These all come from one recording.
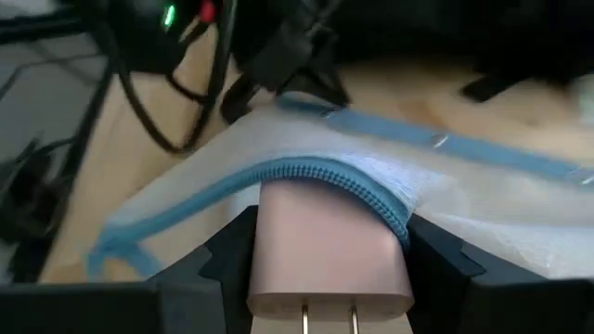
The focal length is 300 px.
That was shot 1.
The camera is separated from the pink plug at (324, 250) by 8 centimeters.
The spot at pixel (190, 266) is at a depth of 6 centimeters.
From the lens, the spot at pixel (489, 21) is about 29 centimeters away.
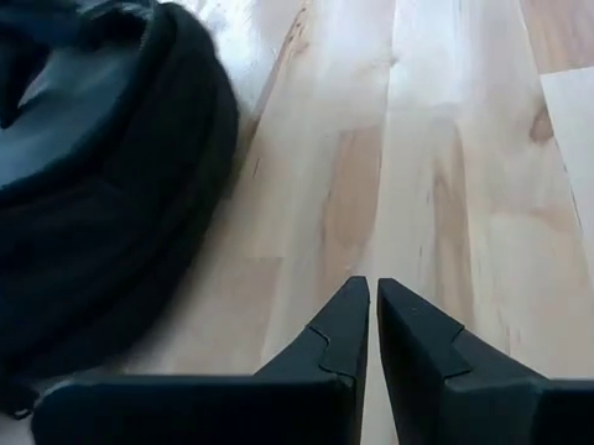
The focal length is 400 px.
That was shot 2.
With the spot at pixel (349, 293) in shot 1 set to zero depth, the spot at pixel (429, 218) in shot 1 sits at 15 centimeters.
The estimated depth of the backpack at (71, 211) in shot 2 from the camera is 17 centimeters.
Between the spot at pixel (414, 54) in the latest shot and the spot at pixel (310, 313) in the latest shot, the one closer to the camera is the spot at pixel (310, 313) in the latest shot.
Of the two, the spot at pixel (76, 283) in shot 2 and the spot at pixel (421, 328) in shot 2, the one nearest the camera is the spot at pixel (421, 328) in shot 2.
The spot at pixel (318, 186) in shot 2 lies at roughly 23 centimeters from the camera.
